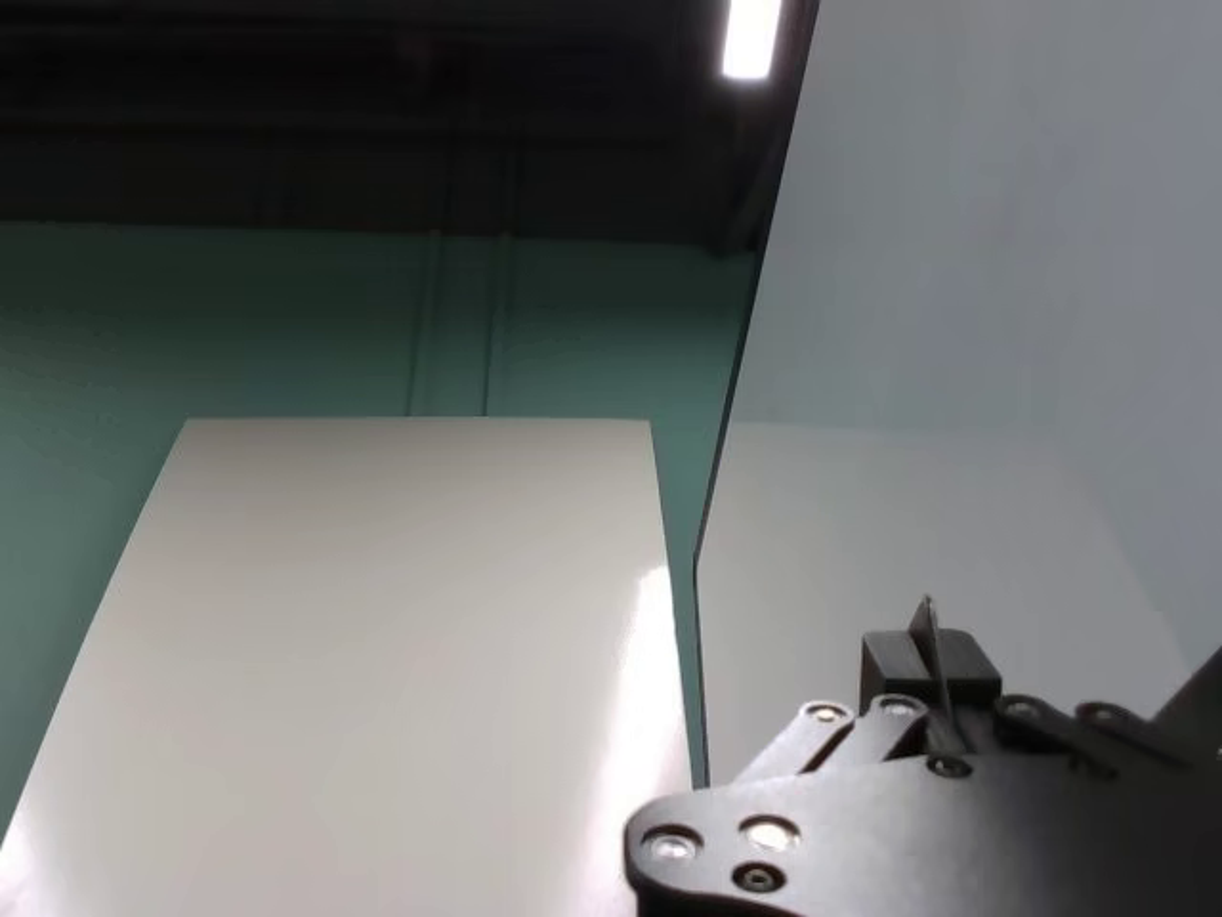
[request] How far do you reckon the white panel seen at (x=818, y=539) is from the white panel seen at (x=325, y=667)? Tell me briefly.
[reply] roughly 113.4 cm
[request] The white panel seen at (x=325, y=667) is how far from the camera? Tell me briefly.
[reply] I'd say 154.7 cm.
